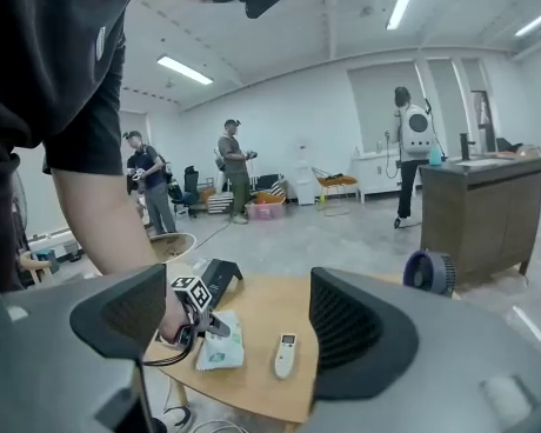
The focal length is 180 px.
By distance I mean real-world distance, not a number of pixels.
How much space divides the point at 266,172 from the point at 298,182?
2.454ft

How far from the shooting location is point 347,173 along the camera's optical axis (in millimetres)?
3303

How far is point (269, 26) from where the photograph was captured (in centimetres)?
163.5

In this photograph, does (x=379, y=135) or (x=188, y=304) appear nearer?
(x=188, y=304)

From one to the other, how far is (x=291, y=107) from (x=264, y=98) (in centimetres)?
61.3

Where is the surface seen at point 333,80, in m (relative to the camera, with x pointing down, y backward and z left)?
(-2.500, -2.782, -1.325)

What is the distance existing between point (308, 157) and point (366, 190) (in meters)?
1.225

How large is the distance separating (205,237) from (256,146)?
2175 mm

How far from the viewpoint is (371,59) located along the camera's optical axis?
2487 mm

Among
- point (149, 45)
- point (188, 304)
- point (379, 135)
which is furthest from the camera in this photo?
point (379, 135)

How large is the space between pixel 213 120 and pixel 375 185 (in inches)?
140.89

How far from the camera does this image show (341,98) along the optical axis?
2.869 metres

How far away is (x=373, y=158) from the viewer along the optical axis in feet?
8.842

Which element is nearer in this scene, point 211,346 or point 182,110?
point 211,346

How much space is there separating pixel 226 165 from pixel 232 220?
3.267 ft

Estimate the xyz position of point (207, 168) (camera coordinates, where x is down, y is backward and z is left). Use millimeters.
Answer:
(-1128, -3971, 1501)

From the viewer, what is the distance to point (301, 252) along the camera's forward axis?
1801mm

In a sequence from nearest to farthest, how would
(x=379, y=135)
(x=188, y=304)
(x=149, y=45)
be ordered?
(x=188, y=304) → (x=149, y=45) → (x=379, y=135)

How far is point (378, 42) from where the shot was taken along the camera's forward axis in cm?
214.3

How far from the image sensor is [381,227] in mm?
2003

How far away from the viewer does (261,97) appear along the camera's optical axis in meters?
3.170

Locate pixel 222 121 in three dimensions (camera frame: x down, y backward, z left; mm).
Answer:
(-2123, -3521, 1030)

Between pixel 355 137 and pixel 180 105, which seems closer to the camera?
pixel 355 137
